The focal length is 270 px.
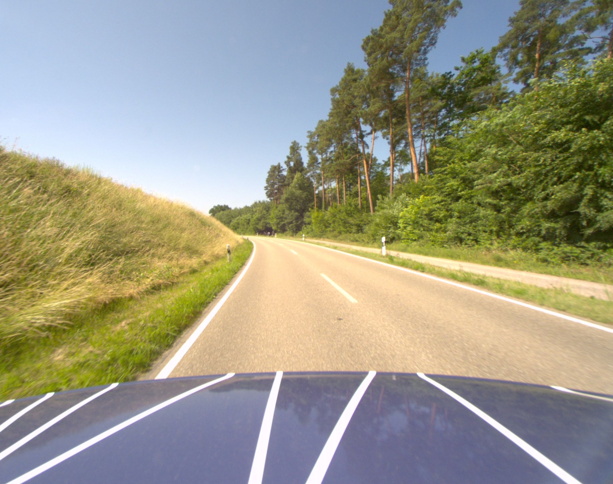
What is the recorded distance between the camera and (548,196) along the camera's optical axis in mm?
13715

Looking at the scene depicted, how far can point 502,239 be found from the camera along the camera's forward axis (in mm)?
16773

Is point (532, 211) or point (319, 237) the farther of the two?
point (319, 237)

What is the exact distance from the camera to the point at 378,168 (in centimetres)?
5180

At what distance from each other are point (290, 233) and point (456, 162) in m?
59.3

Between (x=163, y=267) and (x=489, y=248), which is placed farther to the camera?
(x=489, y=248)

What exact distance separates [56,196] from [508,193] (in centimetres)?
2382

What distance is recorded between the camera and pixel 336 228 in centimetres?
5499

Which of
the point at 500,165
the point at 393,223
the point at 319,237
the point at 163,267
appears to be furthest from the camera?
the point at 319,237

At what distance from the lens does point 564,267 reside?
1292cm

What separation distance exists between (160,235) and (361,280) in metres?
9.43

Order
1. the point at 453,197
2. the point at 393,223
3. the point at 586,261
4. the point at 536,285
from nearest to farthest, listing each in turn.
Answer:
the point at 536,285 < the point at 586,261 < the point at 453,197 < the point at 393,223

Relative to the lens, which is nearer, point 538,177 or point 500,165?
point 538,177

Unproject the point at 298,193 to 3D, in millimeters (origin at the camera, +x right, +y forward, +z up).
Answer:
(-2437, 70565, 12597)

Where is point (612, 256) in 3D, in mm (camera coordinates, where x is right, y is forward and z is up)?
(12266, 12458, -572)

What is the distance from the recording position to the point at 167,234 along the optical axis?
13.5m

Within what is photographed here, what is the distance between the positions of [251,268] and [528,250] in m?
14.0

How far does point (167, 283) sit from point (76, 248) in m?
2.32

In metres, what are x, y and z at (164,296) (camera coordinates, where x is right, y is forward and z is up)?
(-3.87, 7.12, -1.47)

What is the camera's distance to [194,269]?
37.4 ft

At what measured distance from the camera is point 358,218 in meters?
43.9

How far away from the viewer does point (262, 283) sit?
902 centimetres

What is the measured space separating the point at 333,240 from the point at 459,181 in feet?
88.8
